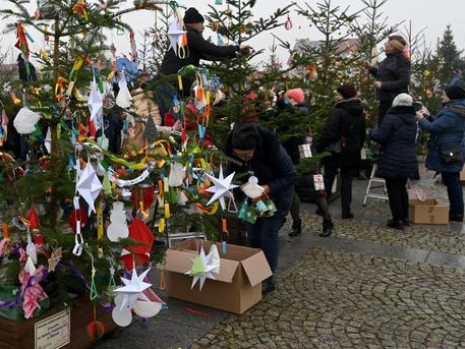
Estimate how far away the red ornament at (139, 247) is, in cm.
335.7
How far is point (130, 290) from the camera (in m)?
3.128
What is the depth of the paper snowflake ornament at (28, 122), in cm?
314.5
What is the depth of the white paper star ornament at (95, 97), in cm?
316.6
